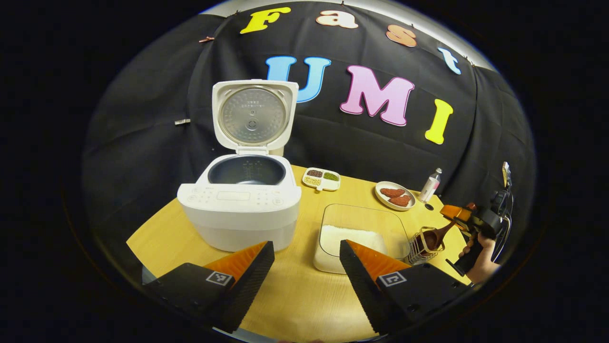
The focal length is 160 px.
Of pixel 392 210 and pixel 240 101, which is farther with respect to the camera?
pixel 392 210

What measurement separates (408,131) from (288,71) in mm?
693

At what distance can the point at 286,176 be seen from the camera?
37.0cm

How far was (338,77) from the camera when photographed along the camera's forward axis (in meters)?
0.568

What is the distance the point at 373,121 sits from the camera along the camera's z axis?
2.103ft

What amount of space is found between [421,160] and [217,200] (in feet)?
3.039

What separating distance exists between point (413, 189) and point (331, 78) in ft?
2.749

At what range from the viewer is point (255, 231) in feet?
0.756

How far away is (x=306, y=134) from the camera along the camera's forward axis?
729 millimetres

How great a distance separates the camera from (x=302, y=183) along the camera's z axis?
2.007ft

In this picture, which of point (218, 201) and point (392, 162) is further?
point (392, 162)

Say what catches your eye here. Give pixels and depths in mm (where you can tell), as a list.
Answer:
- small bottle (431,185): 521 mm
- white rice cooker (240,209): 201 mm
- wire chopstick holder (424,247)

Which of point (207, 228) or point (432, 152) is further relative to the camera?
point (432, 152)

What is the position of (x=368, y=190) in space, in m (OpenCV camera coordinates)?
(0.276, 0.073, 0.634)

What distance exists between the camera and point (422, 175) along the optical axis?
70.7 cm

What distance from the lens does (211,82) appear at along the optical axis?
602 millimetres

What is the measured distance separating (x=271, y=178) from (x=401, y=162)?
675mm

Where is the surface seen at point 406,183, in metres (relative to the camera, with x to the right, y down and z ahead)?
(0.589, 0.049, 0.750)
